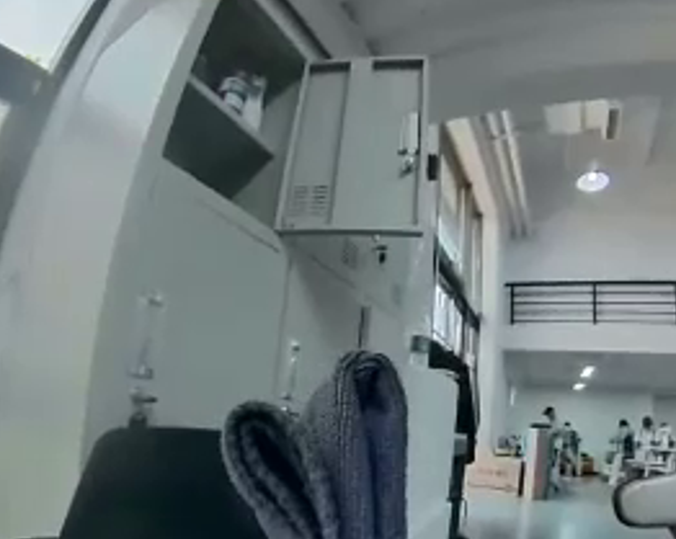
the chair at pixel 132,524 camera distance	31 cm.
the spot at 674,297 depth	559 cm.
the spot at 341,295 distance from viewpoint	88 cm.
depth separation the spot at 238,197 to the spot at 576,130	471 cm.
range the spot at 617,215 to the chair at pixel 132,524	812 cm.
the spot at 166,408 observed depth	46 cm.
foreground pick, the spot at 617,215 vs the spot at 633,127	The spot at 633,127.
